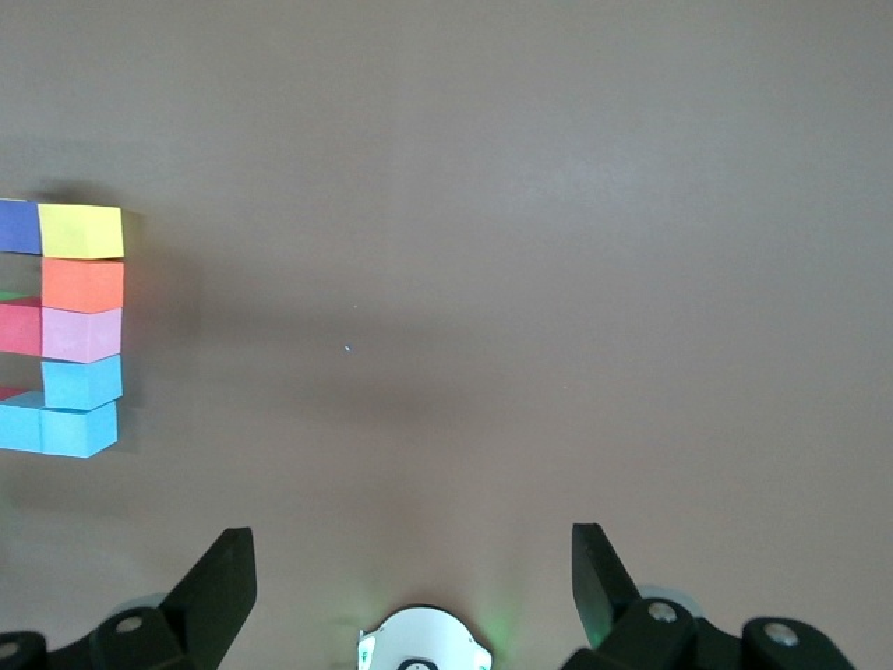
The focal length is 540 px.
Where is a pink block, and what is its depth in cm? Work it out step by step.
Location: (81, 338)
Edges: (82, 313), (82, 362)
Apparent size = 362 − 313 = 49 px
Actual size ≈ 6.1 cm
Distance from the camera = focal length × actual size / apparent size = 540 × 6.1 / 49 = 67.2 cm
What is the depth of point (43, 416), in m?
0.672
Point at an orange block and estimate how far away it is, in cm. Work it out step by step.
Location: (88, 286)
Edges: (81, 311), (84, 259)
Apparent size = √((84 − 81)² + (311 − 259)²) = 52 px
Actual size ≈ 6.2 cm
Distance from the camera = focal length × actual size / apparent size = 540 × 6.2 / 52 = 64.4 cm
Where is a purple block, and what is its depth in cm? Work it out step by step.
Location: (20, 219)
Edges: (20, 201), (20, 251)
Apparent size = 251 − 201 = 50 px
Actual size ≈ 5.9 cm
Distance from the camera = focal length × actual size / apparent size = 540 × 5.9 / 50 = 63.7 cm
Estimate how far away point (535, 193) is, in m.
0.643
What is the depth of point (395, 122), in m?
0.639
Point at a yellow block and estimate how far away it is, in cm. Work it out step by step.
Location: (76, 231)
Edges: (80, 205), (80, 257)
Apparent size = 257 − 205 = 52 px
Actual size ≈ 6.0 cm
Distance from the camera = focal length × actual size / apparent size = 540 × 6.0 / 52 = 62.3 cm
